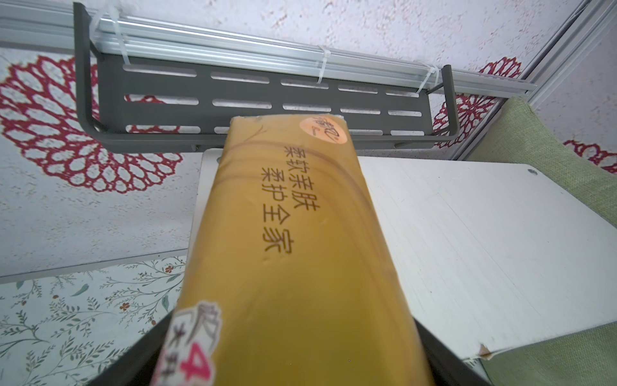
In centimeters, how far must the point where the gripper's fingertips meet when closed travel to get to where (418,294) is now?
10.1

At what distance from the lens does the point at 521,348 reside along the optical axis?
0.454 ft

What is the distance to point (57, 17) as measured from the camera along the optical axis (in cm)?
21.8

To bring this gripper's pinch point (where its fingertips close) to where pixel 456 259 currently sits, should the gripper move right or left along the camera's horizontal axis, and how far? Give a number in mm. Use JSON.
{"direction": "right", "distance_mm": 132}

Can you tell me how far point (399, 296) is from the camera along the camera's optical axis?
0.07 meters

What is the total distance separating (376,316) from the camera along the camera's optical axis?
61mm

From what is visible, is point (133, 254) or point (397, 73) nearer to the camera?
point (397, 73)

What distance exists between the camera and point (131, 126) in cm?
24.4

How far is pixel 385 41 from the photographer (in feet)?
1.01

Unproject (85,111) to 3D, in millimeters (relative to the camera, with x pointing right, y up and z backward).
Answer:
(-186, 67, -193)

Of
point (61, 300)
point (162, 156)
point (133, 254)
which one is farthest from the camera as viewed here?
point (133, 254)

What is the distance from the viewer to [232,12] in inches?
9.97

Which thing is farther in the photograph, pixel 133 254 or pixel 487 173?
pixel 133 254

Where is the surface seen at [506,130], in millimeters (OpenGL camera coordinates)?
(433, 115, -437)

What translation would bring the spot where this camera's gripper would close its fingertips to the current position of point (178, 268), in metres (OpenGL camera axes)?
(-0.251, -0.108, -0.377)

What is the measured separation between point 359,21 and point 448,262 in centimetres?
28.9

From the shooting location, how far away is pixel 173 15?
0.779 ft

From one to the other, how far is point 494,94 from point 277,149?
51.2 cm

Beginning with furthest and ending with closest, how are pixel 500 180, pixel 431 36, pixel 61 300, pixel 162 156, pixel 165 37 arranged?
pixel 61 300 > pixel 162 156 > pixel 431 36 > pixel 500 180 > pixel 165 37

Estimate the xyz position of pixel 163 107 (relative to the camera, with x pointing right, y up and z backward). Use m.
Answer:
(-0.140, 0.085, -0.234)

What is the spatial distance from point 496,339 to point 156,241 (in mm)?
556

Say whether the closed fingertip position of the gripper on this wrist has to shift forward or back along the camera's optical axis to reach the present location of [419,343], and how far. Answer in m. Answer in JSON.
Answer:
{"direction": "back", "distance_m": 0.030}

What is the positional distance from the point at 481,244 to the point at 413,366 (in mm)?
190

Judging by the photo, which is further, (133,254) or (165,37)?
(133,254)

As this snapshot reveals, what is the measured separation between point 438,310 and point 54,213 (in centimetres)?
56.5

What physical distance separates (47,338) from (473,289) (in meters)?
0.60

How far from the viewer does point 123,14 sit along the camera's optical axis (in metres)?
0.22
